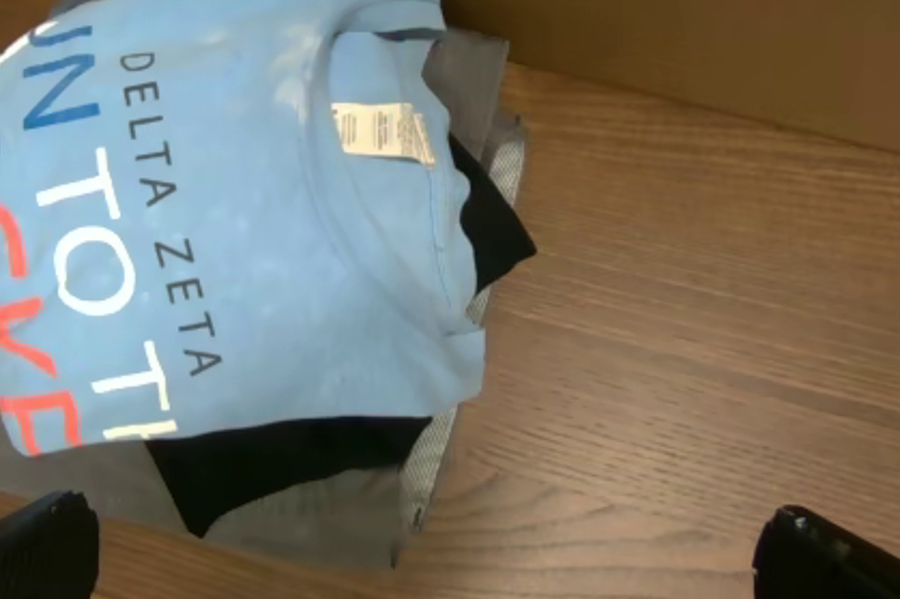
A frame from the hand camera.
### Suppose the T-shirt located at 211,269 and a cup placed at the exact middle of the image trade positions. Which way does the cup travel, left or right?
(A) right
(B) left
(B) left

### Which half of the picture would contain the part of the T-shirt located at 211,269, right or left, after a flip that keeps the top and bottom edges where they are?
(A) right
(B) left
(A) right

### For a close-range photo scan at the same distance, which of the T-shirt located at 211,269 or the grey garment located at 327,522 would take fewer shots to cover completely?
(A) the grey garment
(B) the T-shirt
(A) the grey garment

